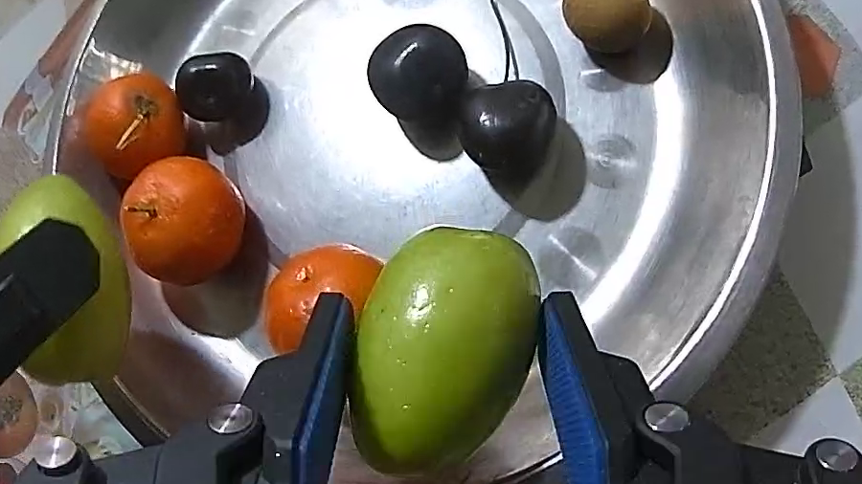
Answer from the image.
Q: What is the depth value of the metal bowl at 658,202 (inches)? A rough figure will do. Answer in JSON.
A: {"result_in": 6}
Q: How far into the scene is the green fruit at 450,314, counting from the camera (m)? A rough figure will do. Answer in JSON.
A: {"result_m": 0.10}
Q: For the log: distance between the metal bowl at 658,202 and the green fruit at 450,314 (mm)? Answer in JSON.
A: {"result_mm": 77}
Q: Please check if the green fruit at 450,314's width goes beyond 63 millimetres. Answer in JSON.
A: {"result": false}
